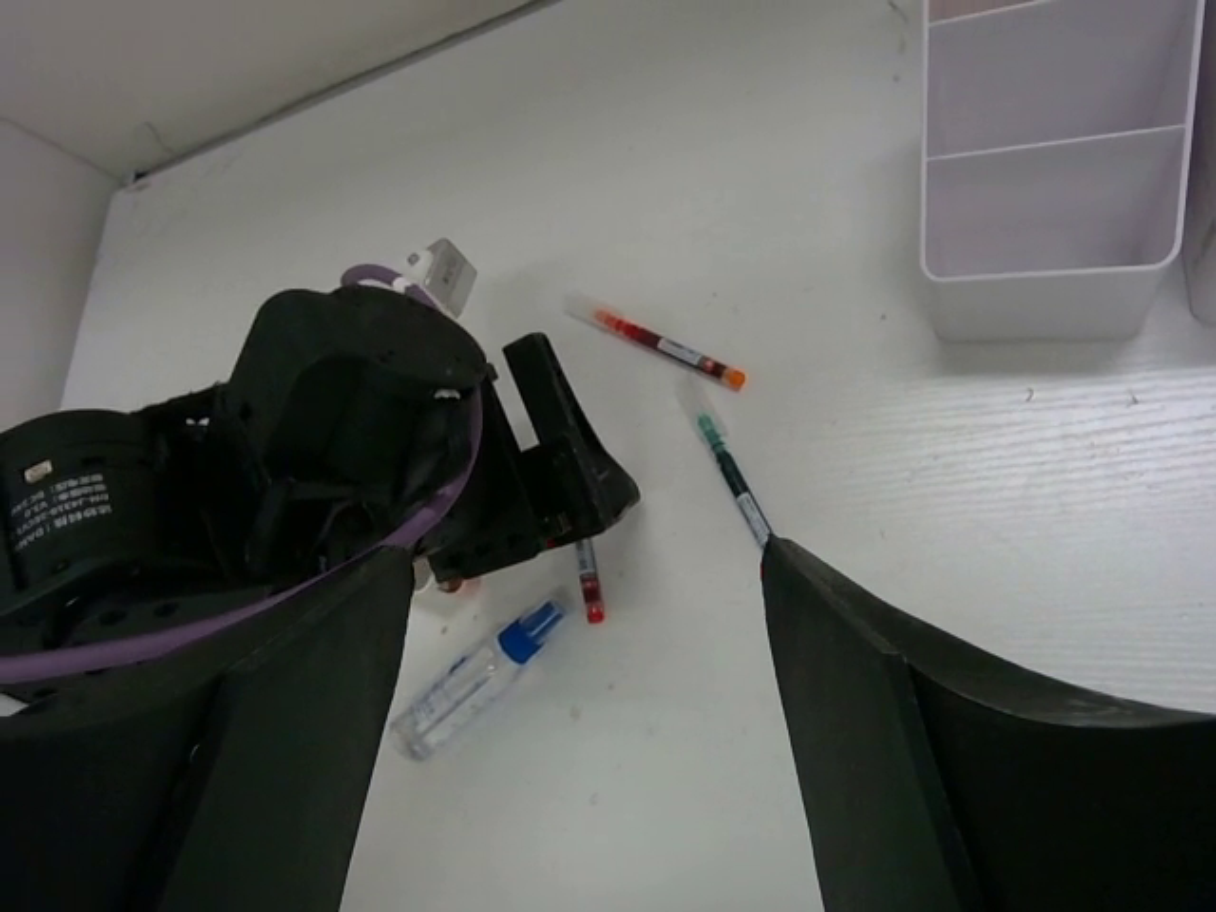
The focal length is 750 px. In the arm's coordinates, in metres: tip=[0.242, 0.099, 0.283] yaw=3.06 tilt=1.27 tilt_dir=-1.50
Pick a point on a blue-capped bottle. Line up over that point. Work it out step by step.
Blue-capped bottle: pixel (491, 665)
Where the gripper would land: (845, 667)
Error right in the image ~ -0.192 m
Error up in the image ~ 0.009 m
Image right, in the arm's axes = (cos(yaw), sin(yaw)) = (cos(3.06), sin(3.06)) = (-0.997, 0.082)
Image up, in the arm's axes = (-sin(yaw), cos(yaw)) = (-0.082, -0.997)
Move = error right * image right + error up * image up = -0.192 * (-0.997, 0.082) + 0.009 * (-0.082, -0.997) = (0.191, -0.025) m
Goal = tip + move = (0.242, 0.099) + (0.191, -0.025) = (0.433, 0.074) m
Length of the move = sqrt(0.191**2 + (-0.025)**2) = 0.193 m
Lined up to begin with (within 0.02 m)? 0.193 >= 0.02, so no
